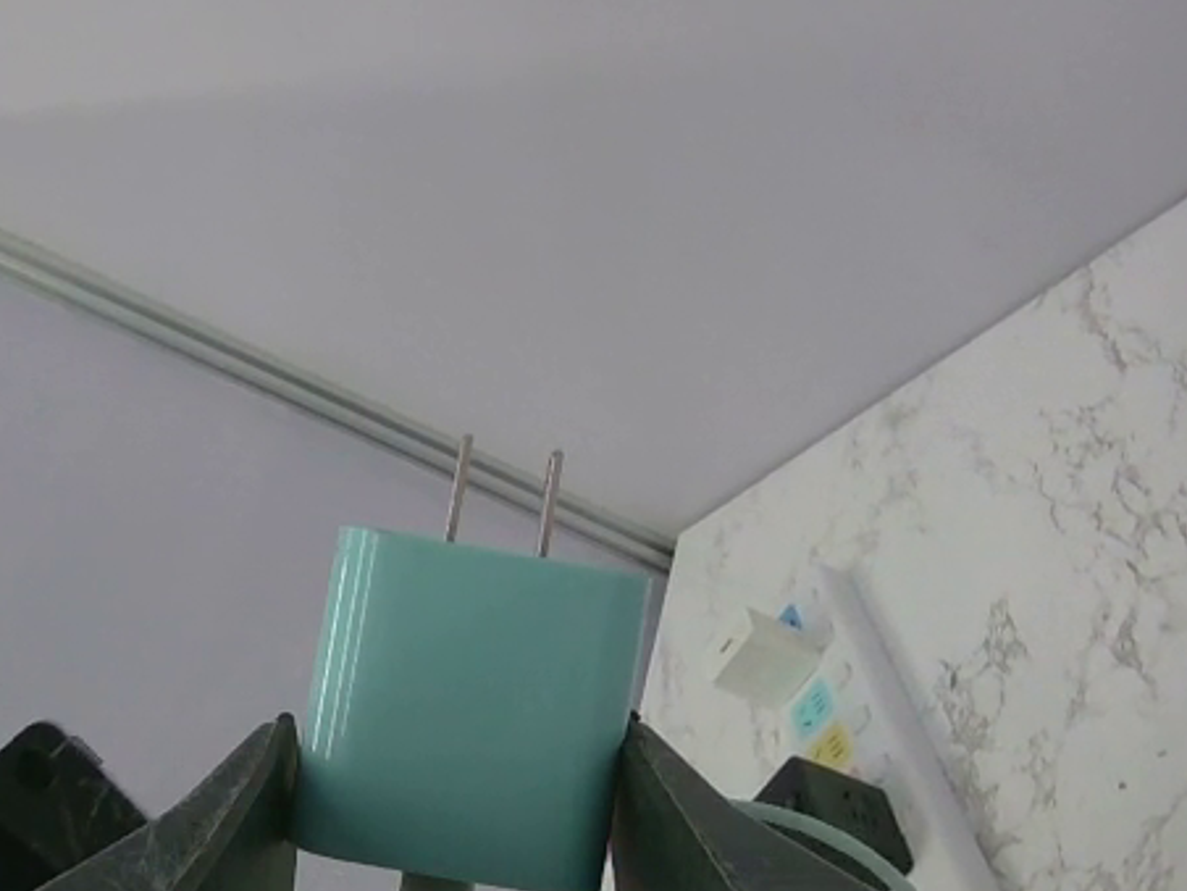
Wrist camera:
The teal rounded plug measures 4 centimetres across.
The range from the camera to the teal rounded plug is 13 centimetres.
